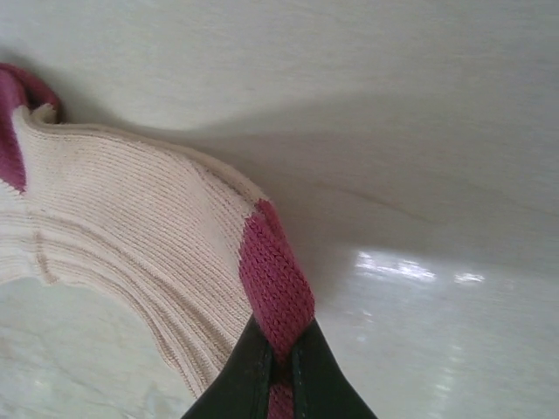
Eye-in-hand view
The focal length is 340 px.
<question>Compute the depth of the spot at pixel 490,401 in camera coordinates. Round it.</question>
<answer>12 cm</answer>
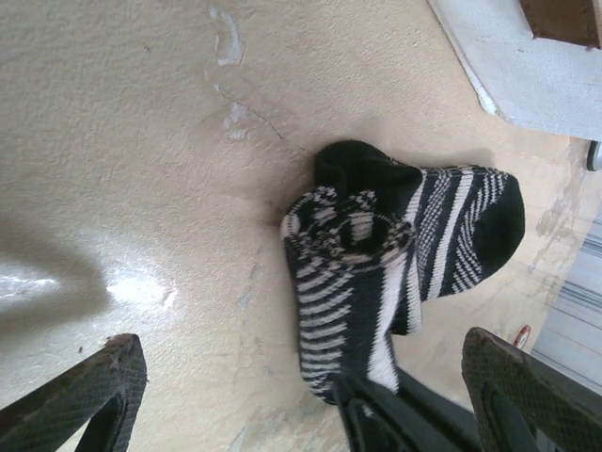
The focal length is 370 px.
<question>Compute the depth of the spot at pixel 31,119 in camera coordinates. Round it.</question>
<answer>8 cm</answer>
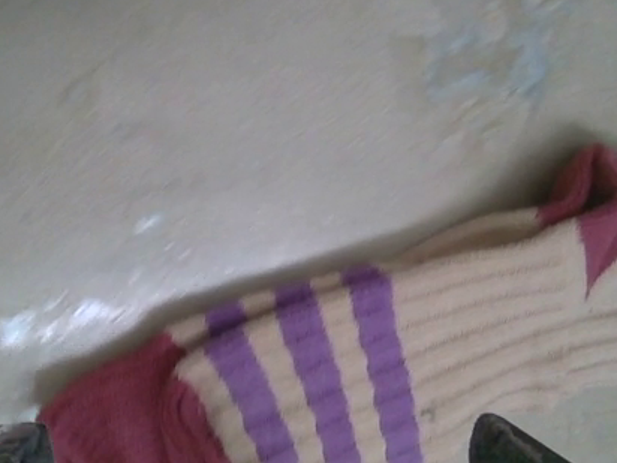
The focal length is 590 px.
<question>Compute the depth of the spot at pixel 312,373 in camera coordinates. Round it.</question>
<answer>18 cm</answer>
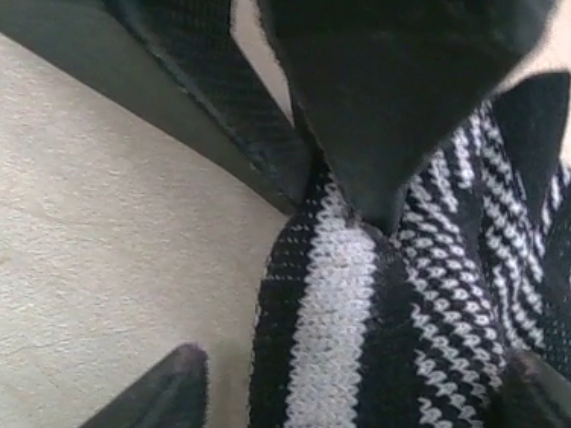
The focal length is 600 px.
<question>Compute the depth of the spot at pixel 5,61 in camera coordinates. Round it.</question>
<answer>12 cm</answer>
